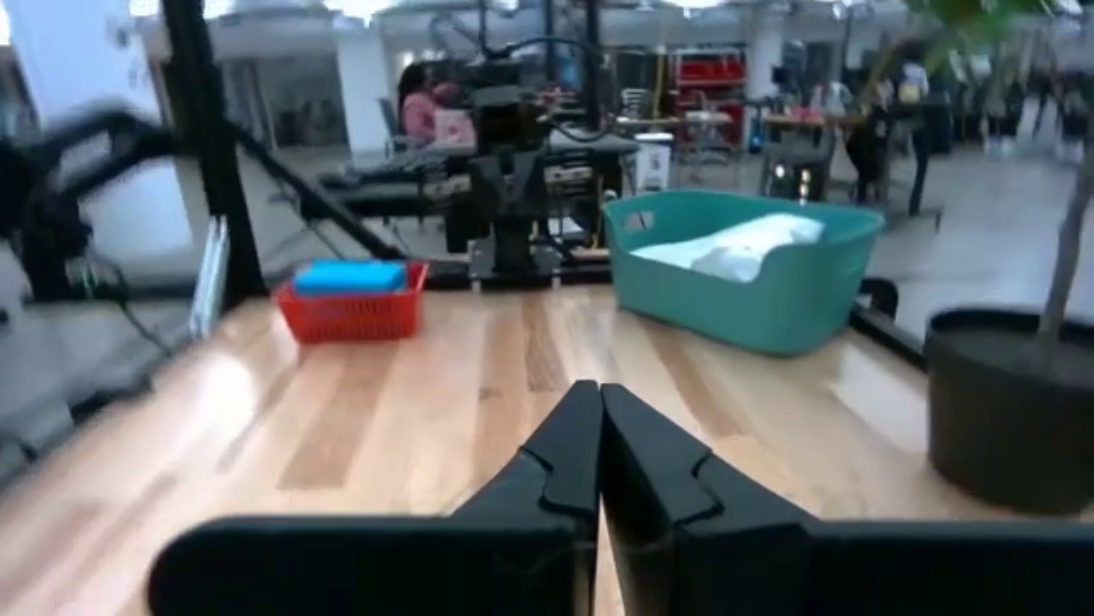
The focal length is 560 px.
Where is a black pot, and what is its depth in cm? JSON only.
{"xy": [1012, 411], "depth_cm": 31.2}
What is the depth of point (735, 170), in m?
5.063
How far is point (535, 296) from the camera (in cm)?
72.4
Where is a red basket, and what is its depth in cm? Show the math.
Location: (347, 317)
Edges: (287, 320), (421, 297)
Apparent size = sqrt((421 - 287)**2 + (320 - 297)**2) = 136 px
Actual size ~ 14.5 cm
Depth = focal length * actual size / apparent size = 560 * 14.5 / 136 = 59.7 cm
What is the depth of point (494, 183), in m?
0.536
